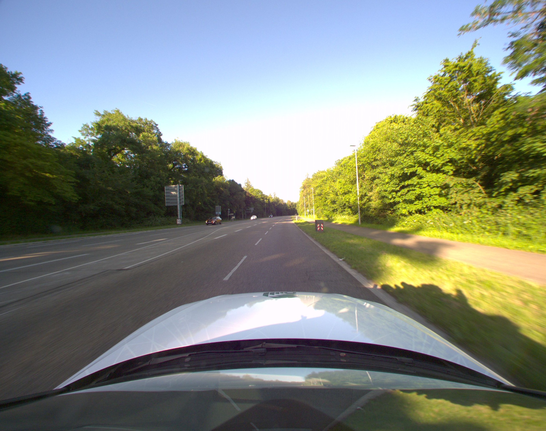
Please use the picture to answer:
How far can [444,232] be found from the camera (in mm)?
10811

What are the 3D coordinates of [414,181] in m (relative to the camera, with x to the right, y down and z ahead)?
(9.21, -2.20, 13.71)

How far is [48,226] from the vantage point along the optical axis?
19.1m

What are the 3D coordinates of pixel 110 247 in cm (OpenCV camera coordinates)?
(-904, 177, 1110)

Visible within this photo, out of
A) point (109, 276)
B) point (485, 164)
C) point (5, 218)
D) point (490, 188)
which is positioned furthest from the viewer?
point (5, 218)

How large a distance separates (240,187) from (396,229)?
65.4m

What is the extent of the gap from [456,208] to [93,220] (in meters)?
33.0

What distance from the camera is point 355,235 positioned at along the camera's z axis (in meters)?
12.8

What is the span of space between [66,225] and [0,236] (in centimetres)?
511

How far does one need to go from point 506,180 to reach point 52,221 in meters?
33.8

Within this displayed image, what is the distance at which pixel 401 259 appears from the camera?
19.9 ft

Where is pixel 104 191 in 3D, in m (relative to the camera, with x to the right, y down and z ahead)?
(-19.57, -2.56, 23.18)

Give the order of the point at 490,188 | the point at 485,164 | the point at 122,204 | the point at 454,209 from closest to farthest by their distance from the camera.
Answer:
the point at 490,188 → the point at 454,209 → the point at 485,164 → the point at 122,204

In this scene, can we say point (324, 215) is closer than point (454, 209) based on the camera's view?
No

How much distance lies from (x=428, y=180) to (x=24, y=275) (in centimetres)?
1868

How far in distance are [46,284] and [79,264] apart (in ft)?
7.92

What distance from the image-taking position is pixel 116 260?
297 inches

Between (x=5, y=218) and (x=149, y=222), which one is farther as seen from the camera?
(x=149, y=222)

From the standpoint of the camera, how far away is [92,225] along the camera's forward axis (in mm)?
22917

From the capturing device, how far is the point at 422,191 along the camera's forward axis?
43.3ft

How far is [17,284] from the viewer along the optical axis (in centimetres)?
482

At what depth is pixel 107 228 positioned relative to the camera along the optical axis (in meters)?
24.3

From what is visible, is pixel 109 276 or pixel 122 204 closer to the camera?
pixel 109 276
